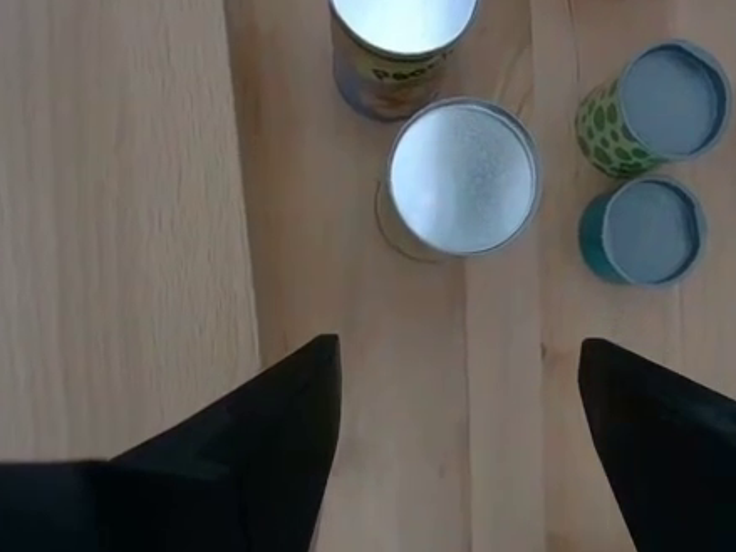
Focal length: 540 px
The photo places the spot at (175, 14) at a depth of 17.5 centimeters.
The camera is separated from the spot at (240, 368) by 17.7 centimeters.
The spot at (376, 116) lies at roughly 31.4 centimeters from the camera.
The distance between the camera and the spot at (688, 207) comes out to 29.7 centimeters.
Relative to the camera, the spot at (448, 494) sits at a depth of 32.0 centimeters.
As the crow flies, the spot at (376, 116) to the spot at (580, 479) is 25.1 centimeters.
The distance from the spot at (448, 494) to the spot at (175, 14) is 27.8 centimeters.
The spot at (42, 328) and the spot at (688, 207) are 31.4 centimeters apart.
